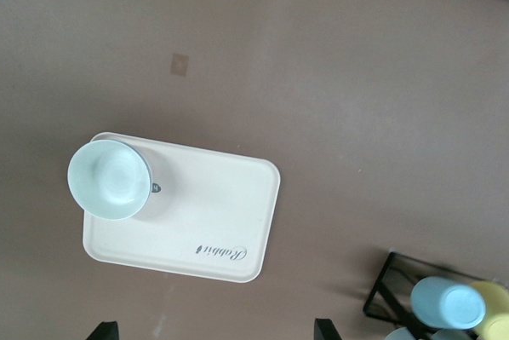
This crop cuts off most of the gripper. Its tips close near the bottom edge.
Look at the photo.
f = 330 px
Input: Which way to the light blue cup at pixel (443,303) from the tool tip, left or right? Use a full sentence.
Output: In this image, the light blue cup at pixel (443,303) sits on the gripper's right.
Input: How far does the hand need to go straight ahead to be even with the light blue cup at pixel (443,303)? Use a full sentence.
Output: Moving straight along its axis, the tool tip reaches the level of the light blue cup at pixel (443,303) after 271 mm.
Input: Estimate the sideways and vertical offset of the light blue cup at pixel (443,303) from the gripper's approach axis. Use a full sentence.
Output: To center the light blue cup at pixel (443,303) on the tool axis, the gripper moves 286 mm right and 100 mm down.
